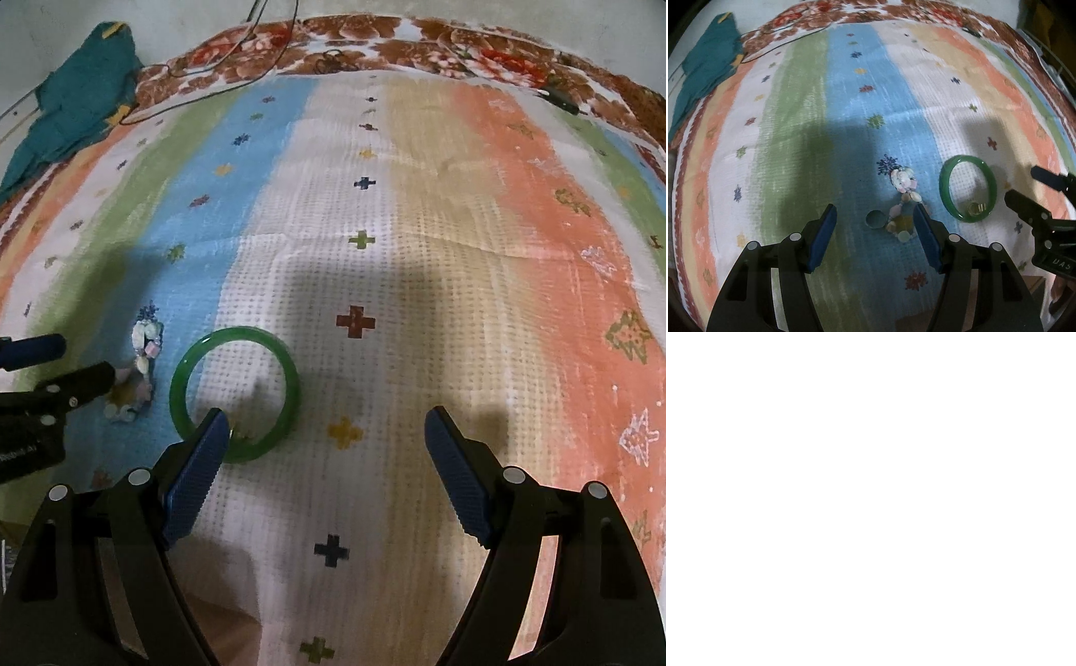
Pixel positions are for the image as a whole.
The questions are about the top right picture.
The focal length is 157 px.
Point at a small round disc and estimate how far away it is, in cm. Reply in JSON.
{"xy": [876, 219], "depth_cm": 13.7}
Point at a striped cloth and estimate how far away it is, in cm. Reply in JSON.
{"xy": [923, 76], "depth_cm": 20.6}
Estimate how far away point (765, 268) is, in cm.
5.6
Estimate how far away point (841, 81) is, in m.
0.205
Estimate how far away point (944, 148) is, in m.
0.160
